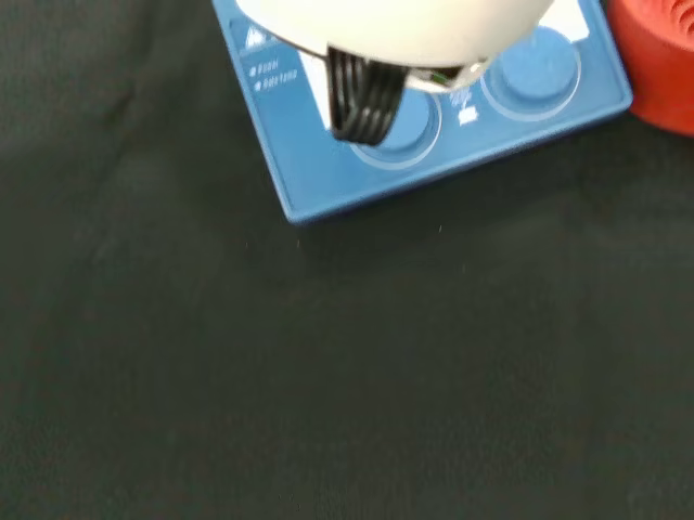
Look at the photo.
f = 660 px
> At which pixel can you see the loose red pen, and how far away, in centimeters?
loose red pen not found
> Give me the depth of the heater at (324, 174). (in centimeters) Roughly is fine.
30
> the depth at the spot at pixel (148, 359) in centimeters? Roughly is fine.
31
